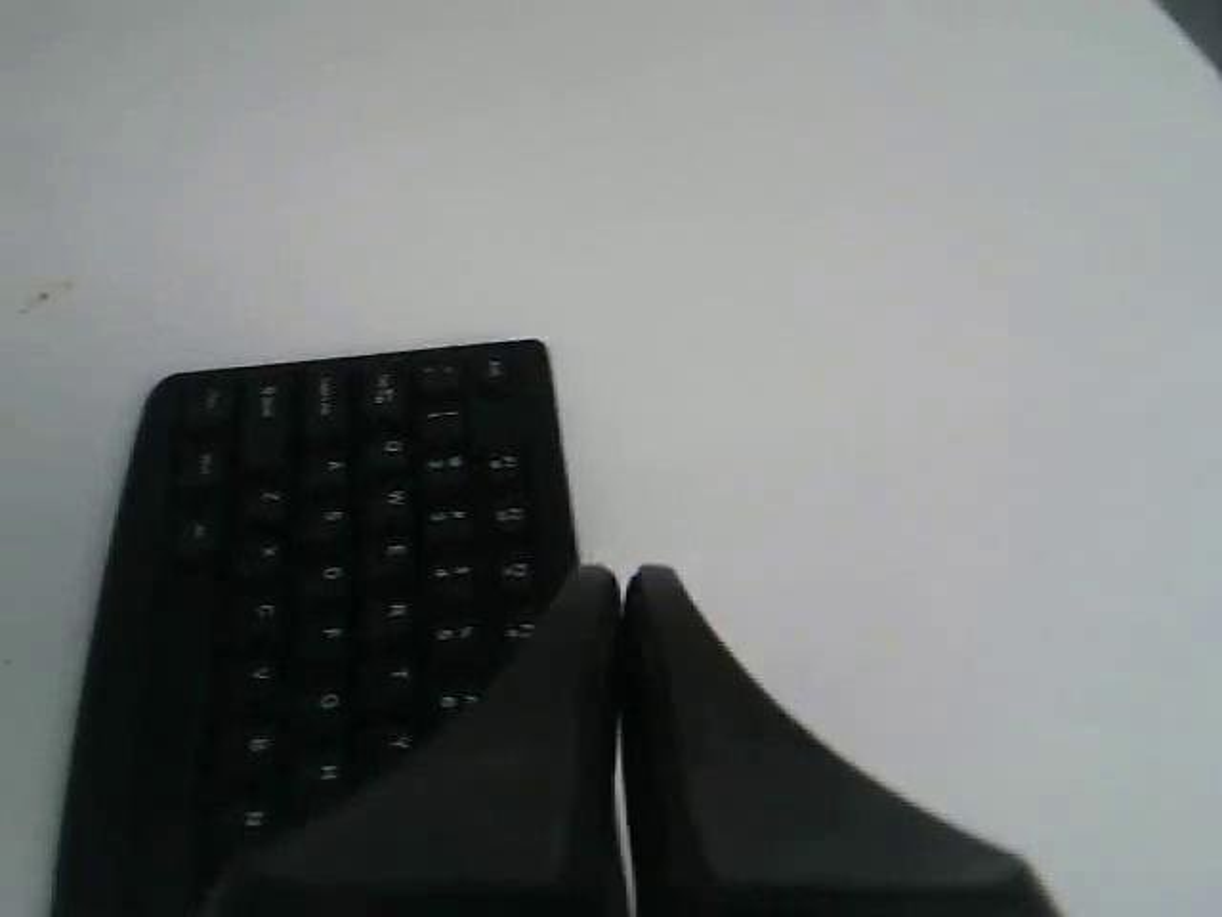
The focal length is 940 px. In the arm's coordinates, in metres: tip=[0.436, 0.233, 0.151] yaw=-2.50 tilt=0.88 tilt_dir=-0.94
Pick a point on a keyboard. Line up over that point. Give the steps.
Keyboard: at (340, 545)
Spot straight below the gripper: (594, 839)
Offset right in the image ≈ -0.080 m
Offset up in the image ≈ 0.081 m
Image right, in the arm's axes = (cos(yaw), sin(yaw)) = (cos(-2.50), sin(-2.50)) = (-0.801, -0.598)
Image up, in the arm's axes = (-sin(yaw), cos(yaw)) = (0.598, -0.801)
Move = offset right · image right + offset up · image up = -0.080 · (-0.801, -0.598) + 0.081 · (0.598, -0.801) = (0.113, -0.017) m
Goal = tip + move = (0.436, 0.233) + (0.113, -0.017) = (0.549, 0.216) m
Length of the move = √(0.113² + (-0.017)²) = 0.114 m
Lined up already (within 0.02 m)? 0.114 ≥ 0.02, so no
